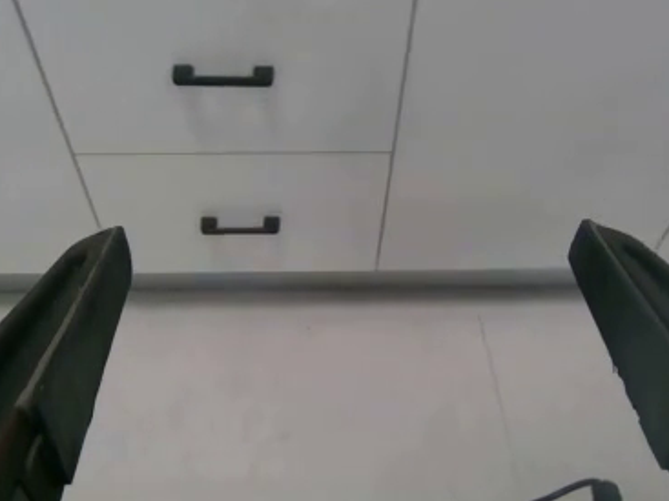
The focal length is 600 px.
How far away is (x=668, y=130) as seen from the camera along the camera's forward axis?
28.76 inches

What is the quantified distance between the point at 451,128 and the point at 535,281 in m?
0.42

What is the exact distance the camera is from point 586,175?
0.77m

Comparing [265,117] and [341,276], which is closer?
[265,117]

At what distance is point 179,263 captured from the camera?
0.83 metres

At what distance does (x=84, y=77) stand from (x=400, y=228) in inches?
16.71

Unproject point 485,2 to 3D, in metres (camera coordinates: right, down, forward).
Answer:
(0.142, -0.235, 0.583)

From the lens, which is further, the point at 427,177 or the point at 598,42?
the point at 427,177

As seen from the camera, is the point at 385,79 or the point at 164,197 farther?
the point at 164,197

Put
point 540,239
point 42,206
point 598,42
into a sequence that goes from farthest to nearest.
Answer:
point 540,239 → point 42,206 → point 598,42

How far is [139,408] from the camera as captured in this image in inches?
32.17

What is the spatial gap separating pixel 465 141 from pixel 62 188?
0.48 meters

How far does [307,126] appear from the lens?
0.67 m

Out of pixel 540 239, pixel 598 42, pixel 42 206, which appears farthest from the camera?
pixel 540 239

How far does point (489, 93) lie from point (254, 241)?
13.78 inches

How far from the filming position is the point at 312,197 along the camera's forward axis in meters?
0.76

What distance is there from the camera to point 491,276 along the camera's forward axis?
981 millimetres

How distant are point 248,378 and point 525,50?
0.56m

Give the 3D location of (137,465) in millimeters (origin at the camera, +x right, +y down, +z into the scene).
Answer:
(-260, 283, 767)

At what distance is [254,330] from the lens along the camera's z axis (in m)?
0.91

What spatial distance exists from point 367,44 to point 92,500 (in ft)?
2.09

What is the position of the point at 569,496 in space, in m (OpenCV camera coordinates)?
(0.309, 0.325, 0.790)

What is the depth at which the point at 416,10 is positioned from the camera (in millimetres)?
581
